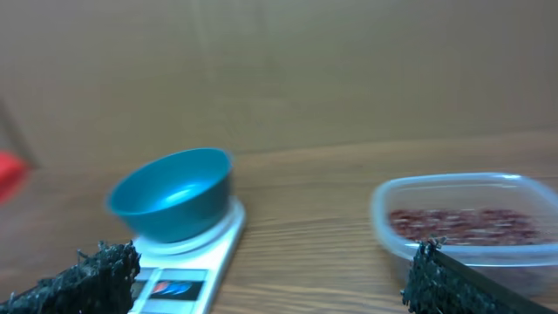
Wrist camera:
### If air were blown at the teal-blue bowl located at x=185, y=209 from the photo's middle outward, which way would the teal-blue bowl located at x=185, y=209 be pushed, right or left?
left

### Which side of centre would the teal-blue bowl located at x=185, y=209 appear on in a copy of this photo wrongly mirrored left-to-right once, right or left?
right

